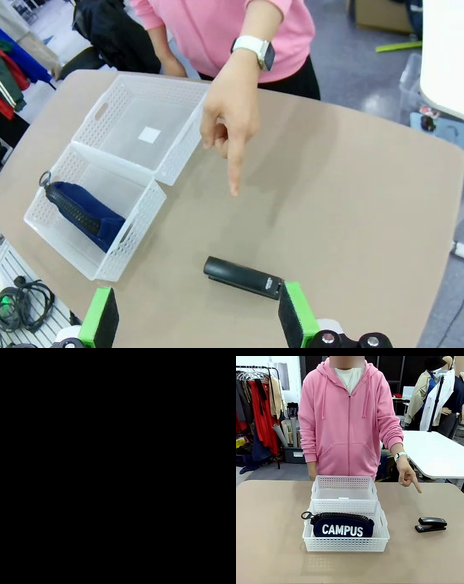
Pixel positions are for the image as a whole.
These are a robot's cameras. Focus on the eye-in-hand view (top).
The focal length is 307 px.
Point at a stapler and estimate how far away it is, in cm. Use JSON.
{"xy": [243, 278], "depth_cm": 42.5}
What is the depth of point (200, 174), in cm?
58.2
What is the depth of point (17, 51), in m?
1.573
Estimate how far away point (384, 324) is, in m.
0.353
